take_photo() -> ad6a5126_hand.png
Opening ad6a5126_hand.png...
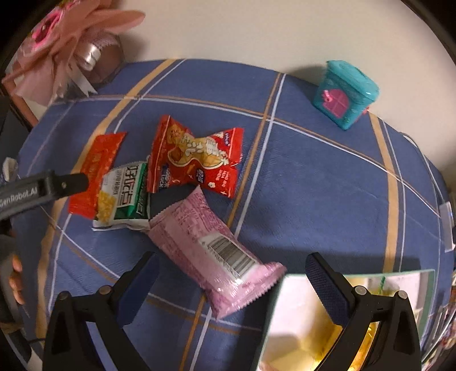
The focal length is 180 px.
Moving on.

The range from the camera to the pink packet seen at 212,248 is 0.113 m.
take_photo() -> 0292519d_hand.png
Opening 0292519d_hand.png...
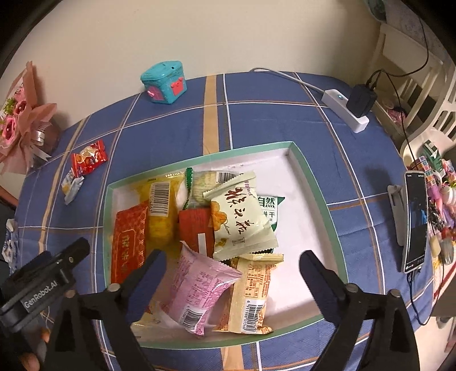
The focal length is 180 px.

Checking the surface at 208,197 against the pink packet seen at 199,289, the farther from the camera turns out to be the surface at 208,197.
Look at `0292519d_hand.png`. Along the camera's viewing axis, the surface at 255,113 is 0.295 m out.
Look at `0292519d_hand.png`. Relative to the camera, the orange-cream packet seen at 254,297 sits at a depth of 0.146 m.
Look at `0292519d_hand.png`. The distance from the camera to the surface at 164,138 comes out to 0.285 m.
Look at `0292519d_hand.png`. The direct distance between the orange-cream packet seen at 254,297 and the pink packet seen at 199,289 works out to 0.051 m.
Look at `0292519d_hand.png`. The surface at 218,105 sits 0.309 m from the camera.
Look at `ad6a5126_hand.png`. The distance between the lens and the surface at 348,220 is 0.159 m.
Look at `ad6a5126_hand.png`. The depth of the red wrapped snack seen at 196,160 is 0.143 m.
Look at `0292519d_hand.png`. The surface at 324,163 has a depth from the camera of 0.248 m.
